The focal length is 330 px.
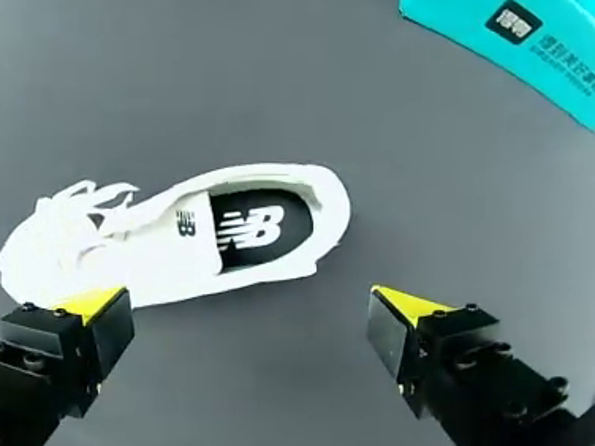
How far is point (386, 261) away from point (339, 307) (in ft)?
0.198

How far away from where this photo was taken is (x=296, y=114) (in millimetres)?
298

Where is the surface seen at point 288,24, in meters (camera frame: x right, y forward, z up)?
(-0.004, 0.304, 0.207)

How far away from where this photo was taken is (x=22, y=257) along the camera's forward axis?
19.5cm

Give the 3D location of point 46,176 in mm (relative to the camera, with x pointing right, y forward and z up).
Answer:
(-242, 254, 37)

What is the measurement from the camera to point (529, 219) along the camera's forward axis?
1.108 feet

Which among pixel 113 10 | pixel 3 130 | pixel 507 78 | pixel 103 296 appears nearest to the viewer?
pixel 103 296

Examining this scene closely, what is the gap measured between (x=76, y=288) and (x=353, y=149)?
0.264 metres

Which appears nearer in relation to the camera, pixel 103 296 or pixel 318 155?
pixel 103 296

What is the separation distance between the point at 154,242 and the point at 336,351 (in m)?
0.188

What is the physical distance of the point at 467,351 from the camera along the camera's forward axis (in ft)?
0.248

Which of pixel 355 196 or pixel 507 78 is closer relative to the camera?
pixel 355 196

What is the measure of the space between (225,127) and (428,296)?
0.831ft

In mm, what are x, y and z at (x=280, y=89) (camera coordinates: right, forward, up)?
(-14, 297, 126)

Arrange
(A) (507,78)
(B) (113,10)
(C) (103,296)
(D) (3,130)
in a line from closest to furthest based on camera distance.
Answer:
(C) (103,296) → (D) (3,130) → (B) (113,10) → (A) (507,78)

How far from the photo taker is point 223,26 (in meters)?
0.293

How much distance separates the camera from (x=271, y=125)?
11.54 inches

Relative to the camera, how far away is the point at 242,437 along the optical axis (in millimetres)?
269

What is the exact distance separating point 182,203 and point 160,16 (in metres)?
0.234

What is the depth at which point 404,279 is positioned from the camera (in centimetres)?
30.4

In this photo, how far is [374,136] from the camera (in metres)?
0.309

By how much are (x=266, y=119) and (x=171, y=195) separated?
135mm

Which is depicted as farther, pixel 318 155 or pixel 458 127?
pixel 458 127
